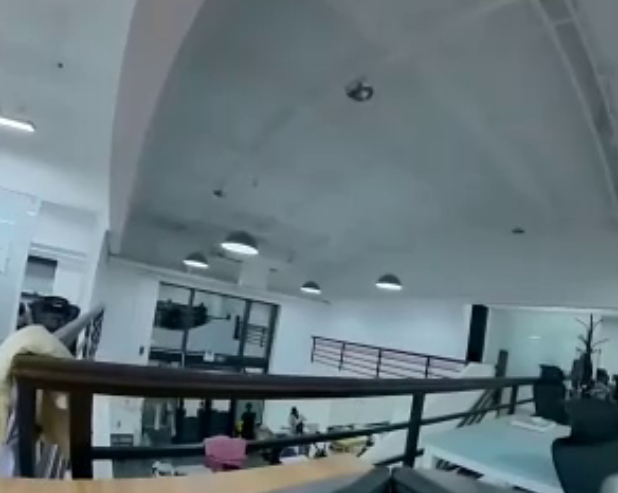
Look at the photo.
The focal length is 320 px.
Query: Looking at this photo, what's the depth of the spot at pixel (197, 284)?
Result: 720 centimetres.
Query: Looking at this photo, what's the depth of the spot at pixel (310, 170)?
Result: 457 centimetres.
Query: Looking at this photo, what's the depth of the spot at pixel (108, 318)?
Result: 600 centimetres.
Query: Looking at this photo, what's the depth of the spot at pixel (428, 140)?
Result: 343 centimetres.
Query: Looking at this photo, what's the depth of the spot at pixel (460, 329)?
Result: 544 centimetres.
